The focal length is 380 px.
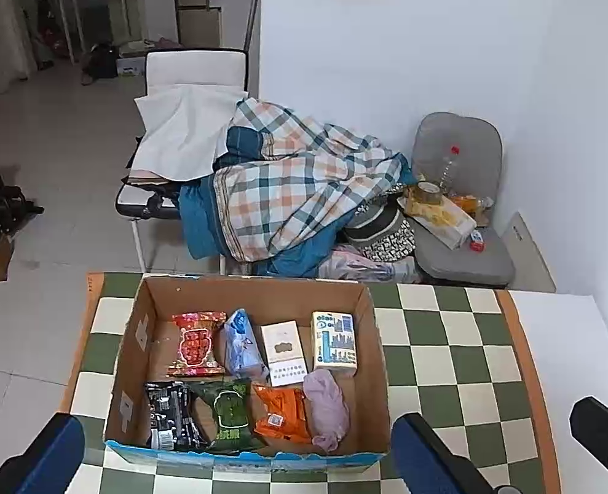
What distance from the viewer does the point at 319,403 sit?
482 mm

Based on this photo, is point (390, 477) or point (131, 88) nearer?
point (390, 477)

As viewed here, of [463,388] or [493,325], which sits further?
[493,325]

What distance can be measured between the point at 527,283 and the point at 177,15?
3764mm

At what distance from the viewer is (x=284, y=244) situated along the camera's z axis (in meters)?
1.173

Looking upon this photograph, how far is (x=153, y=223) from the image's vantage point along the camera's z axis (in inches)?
69.15

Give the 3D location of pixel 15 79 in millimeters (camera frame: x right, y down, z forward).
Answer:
(-3288, -2239, 3254)

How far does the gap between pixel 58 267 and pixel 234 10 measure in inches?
74.08

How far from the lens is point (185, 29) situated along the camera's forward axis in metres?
3.324

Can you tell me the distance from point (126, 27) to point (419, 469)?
4506 millimetres

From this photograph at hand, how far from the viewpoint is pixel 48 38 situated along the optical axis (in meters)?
3.443

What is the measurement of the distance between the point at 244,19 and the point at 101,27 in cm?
245.1

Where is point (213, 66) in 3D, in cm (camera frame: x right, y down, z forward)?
(-30.8, -69.7, 128.6)

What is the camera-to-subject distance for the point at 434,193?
1.270 metres

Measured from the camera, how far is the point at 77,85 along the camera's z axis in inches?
120.10

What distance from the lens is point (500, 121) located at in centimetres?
126.8

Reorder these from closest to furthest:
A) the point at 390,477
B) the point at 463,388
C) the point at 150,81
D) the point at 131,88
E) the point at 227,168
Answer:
1. the point at 390,477
2. the point at 463,388
3. the point at 227,168
4. the point at 150,81
5. the point at 131,88

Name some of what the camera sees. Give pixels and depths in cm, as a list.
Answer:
- cardboard box (134,343): 47.1 cm
- crumpled lilac cloth (326,408): 47.4 cm
- plaid blanket (294,189): 114.5 cm
